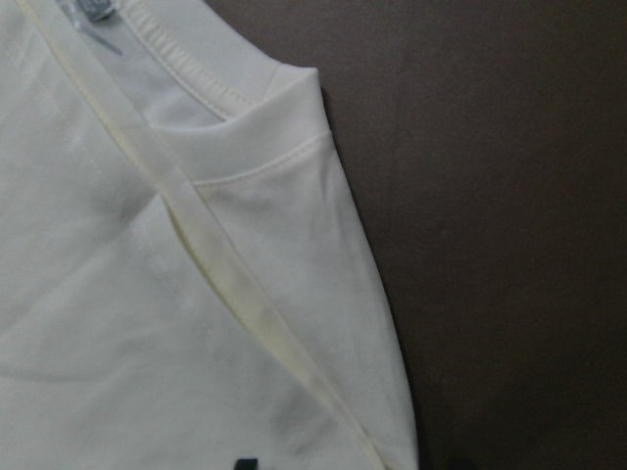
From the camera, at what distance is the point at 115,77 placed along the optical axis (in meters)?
0.18

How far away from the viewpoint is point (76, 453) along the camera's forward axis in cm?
17.5

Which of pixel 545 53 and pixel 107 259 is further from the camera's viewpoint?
pixel 107 259

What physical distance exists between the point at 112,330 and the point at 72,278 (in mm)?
27

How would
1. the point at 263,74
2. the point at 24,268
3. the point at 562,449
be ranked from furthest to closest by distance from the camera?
the point at 24,268
the point at 263,74
the point at 562,449

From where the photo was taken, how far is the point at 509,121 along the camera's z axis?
0.476 ft

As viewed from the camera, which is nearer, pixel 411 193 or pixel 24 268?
pixel 411 193

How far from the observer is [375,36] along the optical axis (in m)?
0.15

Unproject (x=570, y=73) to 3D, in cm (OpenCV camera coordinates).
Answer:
(8.0, -5.0, 14.1)

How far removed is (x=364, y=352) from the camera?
15.4 cm

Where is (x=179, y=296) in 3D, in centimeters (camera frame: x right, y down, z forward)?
(-5.0, 2.3, 16.9)

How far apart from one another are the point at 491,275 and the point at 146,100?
14.1 cm

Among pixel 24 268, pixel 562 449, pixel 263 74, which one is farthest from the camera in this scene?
pixel 24 268

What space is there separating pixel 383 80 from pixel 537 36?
50 millimetres

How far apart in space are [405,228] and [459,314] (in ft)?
0.11

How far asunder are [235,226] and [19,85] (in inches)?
4.43

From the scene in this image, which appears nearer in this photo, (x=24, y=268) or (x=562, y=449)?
(x=562, y=449)

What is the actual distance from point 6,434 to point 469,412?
0.18 meters

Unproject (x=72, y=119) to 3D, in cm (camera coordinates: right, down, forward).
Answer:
(-9.7, -4.5, 18.1)

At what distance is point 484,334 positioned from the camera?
0.14 meters

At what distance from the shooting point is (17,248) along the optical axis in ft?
0.61

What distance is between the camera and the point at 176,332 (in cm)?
16.9

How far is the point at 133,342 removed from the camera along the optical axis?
173mm
